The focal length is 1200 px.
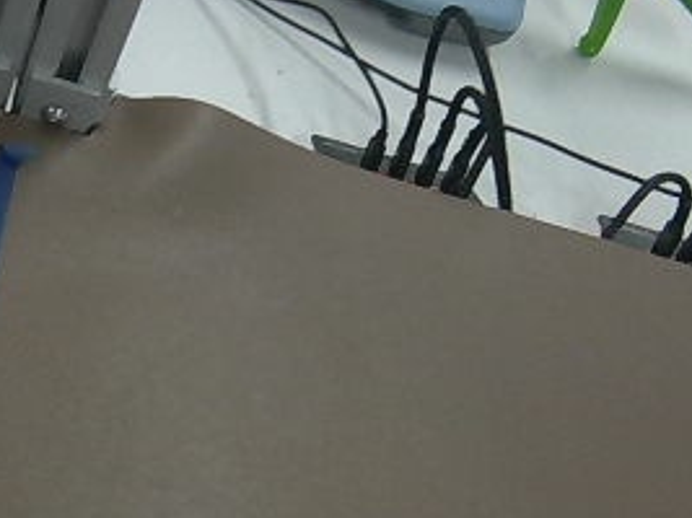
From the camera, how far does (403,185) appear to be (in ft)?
1.677

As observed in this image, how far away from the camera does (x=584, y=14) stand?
0.857m

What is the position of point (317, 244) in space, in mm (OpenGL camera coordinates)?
(-11, 5, -468)

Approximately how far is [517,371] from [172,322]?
5.55 inches

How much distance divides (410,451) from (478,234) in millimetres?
120

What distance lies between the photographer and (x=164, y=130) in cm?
46.2

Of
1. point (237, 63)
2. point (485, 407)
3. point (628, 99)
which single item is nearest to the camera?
point (485, 407)

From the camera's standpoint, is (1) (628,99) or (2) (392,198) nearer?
(2) (392,198)

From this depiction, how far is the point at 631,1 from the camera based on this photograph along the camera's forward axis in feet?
2.930

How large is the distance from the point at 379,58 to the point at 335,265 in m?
0.288

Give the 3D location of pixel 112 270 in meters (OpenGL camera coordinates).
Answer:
(-0.082, -0.004, -0.417)

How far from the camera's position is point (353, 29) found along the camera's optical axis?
2.400 feet

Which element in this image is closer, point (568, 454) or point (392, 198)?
point (568, 454)

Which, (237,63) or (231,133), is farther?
(237,63)

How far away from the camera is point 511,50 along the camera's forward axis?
795mm

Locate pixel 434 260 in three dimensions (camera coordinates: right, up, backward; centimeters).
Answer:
(3.5, -0.1, -49.2)

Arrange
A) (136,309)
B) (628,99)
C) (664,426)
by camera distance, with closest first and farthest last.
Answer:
(136,309) < (664,426) < (628,99)

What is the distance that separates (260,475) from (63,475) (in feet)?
0.221

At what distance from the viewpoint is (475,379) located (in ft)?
1.521

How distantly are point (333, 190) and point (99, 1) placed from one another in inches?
5.15

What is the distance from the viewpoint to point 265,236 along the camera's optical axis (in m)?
0.458

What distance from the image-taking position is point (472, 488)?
0.432 meters

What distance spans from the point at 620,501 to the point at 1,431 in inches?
9.16
